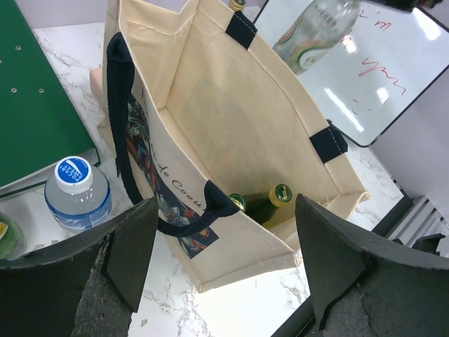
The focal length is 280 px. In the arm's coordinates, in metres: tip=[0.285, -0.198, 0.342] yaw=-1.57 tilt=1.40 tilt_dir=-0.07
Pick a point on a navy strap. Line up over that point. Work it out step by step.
Navy strap: pixel (220, 206)
Spot straight below the gripper: (150, 279)
Offset right in the picture ~ 0.024 m
Offset up in the picture ~ 0.029 m
Picture right, in the arm's axes = (cos(yaw), sin(yaw)) = (cos(-1.57), sin(-1.57)) = (0.001, -1.000)
Picture up, in the arm's axes = (-sin(yaw), cos(yaw)) = (1.000, 0.001)
Move = offset right * picture right + offset up * picture up = 0.024 * (0.001, -1.000) + 0.029 * (1.000, 0.001) = (0.029, -0.024) m
Target = tip + move = (0.285, -0.198) + (0.029, -0.024) = (0.314, -0.222) m
Length of the move = sqrt(0.029**2 + (-0.024)**2) = 0.038 m
Already lined up (within 0.02 m)? 0.038 >= 0.02, so no
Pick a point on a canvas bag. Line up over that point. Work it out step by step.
Canvas bag: pixel (217, 111)
Spot straight below the gripper: (150, 279)
Offset right in the picture ~ 0.061 m
Offset up in the picture ~ 0.247 m
Picture right, in the arm's axes = (cos(yaw), sin(yaw)) = (cos(-1.57), sin(-1.57)) = (0.001, -1.000)
Picture up, in the arm's axes = (-sin(yaw), cos(yaw)) = (1.000, 0.001)
Move = offset right * picture right + offset up * picture up = 0.061 * (0.001, -1.000) + 0.247 * (1.000, 0.001) = (0.247, -0.061) m
Target = tip + move = (0.285, -0.198) + (0.247, -0.061) = (0.532, -0.259) m
Length of the move = sqrt(0.247**2 + (-0.061)**2) = 0.254 m
Already lined up (within 0.02 m)? 0.254 >= 0.02, so no
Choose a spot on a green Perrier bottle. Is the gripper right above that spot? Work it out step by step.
Green Perrier bottle: pixel (262, 205)
Spot straight below the gripper: (150, 279)
Offset right in the picture ~ 0.118 m
Offset up in the picture ~ 0.081 m
Picture right, in the arm's axes = (cos(yaw), sin(yaw)) = (cos(-1.57), sin(-1.57)) = (0.001, -1.000)
Picture up, in the arm's axes = (-sin(yaw), cos(yaw)) = (1.000, 0.001)
Move = offset right * picture right + offset up * picture up = 0.118 * (0.001, -1.000) + 0.081 * (1.000, 0.001) = (0.081, -0.118) m
Target = tip + move = (0.285, -0.198) + (0.081, -0.118) = (0.366, -0.316) m
Length of the move = sqrt(0.081**2 + (-0.118)**2) = 0.143 m
Lined up (within 0.02 m)? 0.143 >= 0.02, so no
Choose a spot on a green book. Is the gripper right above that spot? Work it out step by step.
Green book: pixel (43, 130)
Spot straight below the gripper: (150, 279)
Offset right in the picture ~ -0.183 m
Offset up in the picture ~ 0.180 m
Picture right, in the arm's axes = (cos(yaw), sin(yaw)) = (cos(-1.57), sin(-1.57)) = (0.001, -1.000)
Picture up, in the arm's axes = (-sin(yaw), cos(yaw)) = (1.000, 0.001)
Move = offset right * picture right + offset up * picture up = -0.183 * (0.001, -1.000) + 0.180 * (1.000, 0.001) = (0.180, 0.183) m
Target = tip + move = (0.285, -0.198) + (0.180, 0.183) = (0.465, -0.015) m
Length of the move = sqrt(0.180**2 + 0.183**2) = 0.257 m
Lined up (within 0.02 m)? 0.257 >= 0.02, so no
